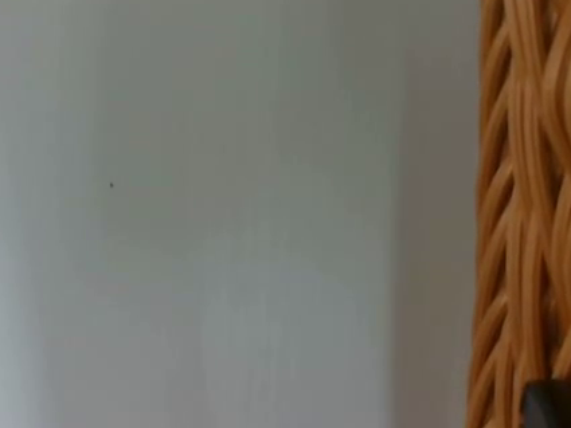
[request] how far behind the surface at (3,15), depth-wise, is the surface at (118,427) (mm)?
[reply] 28
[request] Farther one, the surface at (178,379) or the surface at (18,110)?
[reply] surface at (178,379)
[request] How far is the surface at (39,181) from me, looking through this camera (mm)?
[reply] 196
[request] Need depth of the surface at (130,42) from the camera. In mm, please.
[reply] 200
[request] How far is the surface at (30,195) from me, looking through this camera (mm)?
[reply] 195
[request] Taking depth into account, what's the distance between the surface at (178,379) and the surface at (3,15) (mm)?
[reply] 101
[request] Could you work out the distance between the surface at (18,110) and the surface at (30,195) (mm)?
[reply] 20
